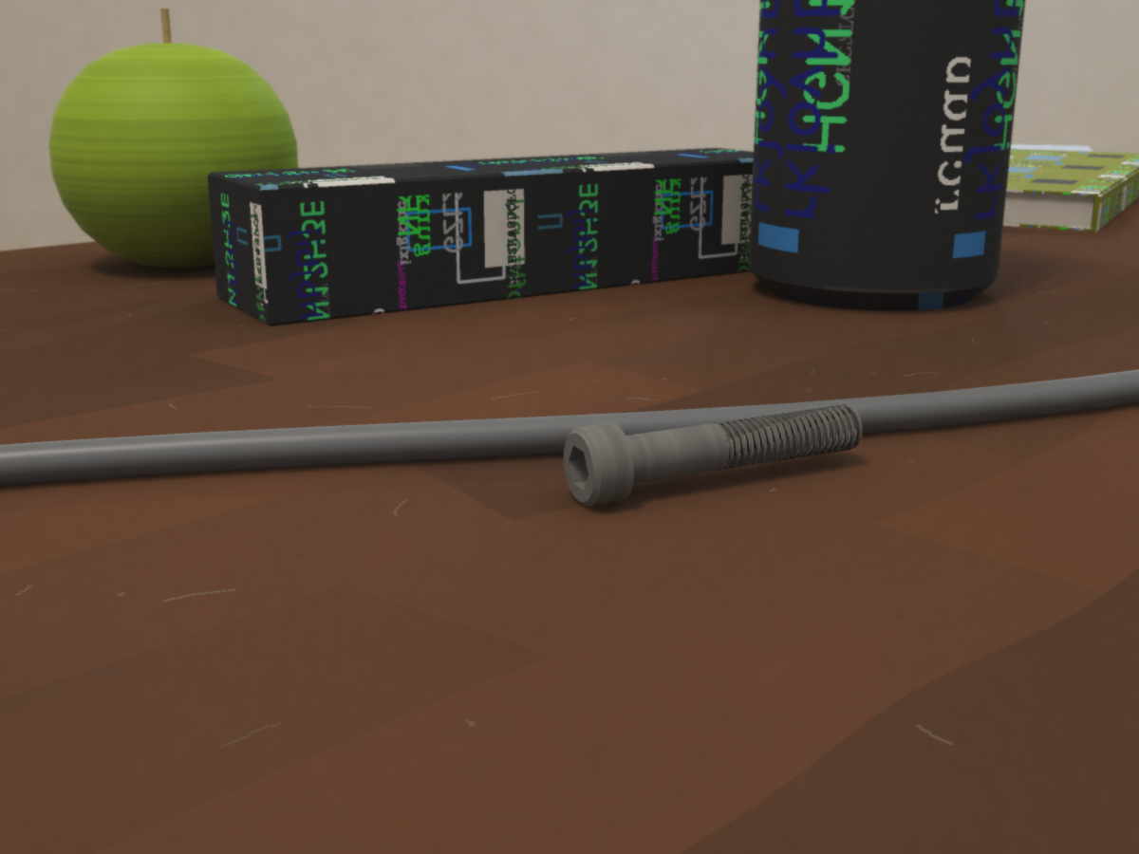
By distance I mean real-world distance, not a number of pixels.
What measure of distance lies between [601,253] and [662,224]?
0.023m

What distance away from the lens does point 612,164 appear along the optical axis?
37.3 cm

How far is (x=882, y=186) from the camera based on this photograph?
1.077 ft

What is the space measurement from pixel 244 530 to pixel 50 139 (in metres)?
0.250

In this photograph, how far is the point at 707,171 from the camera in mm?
383

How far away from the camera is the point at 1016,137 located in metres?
2.582

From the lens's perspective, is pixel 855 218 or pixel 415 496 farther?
pixel 855 218

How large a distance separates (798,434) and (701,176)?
191mm

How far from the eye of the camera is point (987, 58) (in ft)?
1.061

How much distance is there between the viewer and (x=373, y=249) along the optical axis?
0.332 meters

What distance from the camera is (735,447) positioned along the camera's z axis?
202mm

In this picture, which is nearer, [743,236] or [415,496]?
[415,496]

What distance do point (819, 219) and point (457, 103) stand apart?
8.500ft

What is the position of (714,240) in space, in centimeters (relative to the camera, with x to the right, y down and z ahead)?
(4.5, -5.8, 39.1)

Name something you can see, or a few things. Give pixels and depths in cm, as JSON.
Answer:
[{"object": "bolt", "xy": [699, 449], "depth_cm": 20.0}]

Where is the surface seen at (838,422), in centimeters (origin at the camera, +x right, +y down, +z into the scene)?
(4.5, -0.1, 21.2)

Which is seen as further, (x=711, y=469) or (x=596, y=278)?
(x=596, y=278)

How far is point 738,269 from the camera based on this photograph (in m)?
0.399
